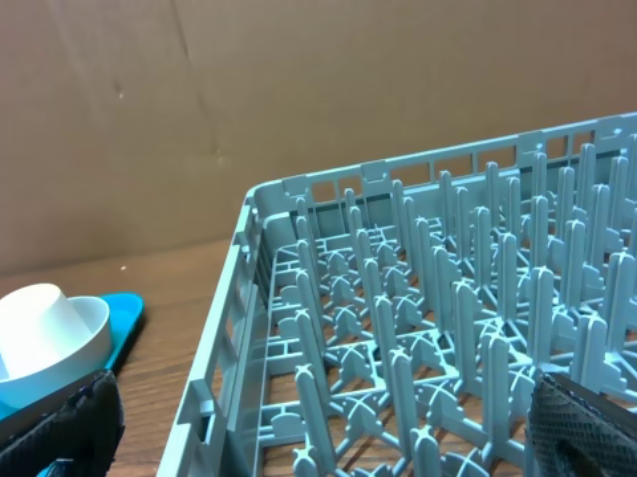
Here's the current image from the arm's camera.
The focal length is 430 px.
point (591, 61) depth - 0.54 metres
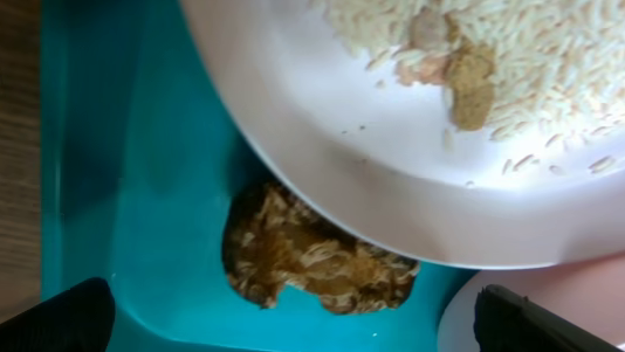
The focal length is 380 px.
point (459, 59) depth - 0.09 metres
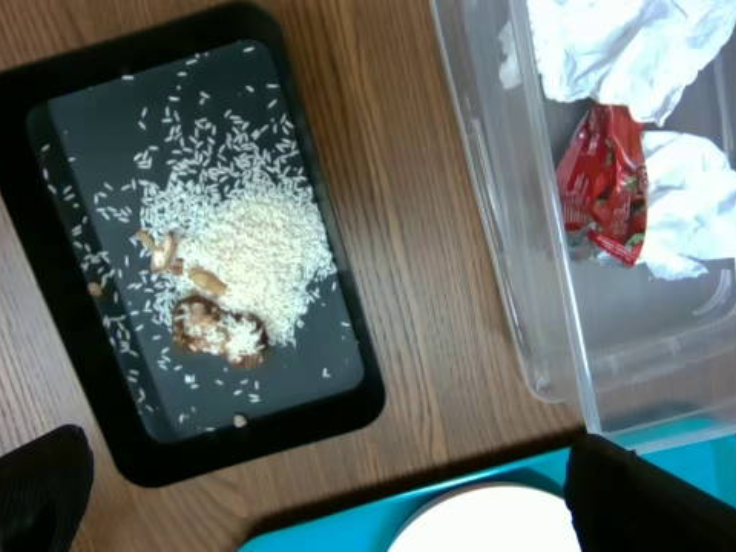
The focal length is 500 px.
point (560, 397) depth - 0.38 metres
